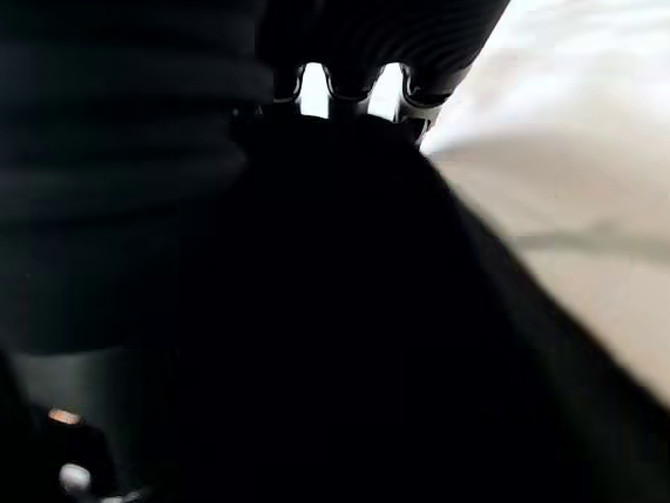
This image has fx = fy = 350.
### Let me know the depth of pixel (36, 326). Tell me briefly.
Depth: 58 mm.

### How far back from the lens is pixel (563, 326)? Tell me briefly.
Roughly 141 mm.

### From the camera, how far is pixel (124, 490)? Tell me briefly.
The depth is 70 mm.

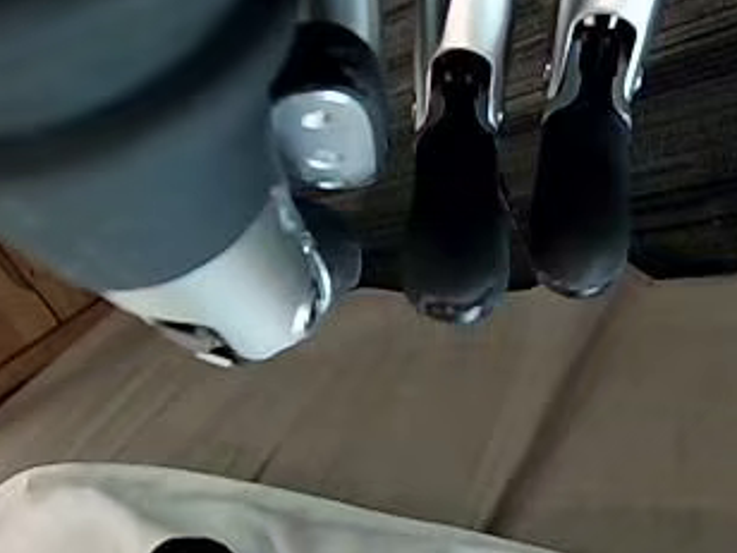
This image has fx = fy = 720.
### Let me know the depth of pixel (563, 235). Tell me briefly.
Depth: 126 mm.

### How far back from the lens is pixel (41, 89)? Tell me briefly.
Roughly 56 mm.

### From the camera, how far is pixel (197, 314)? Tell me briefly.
The depth is 91 mm.

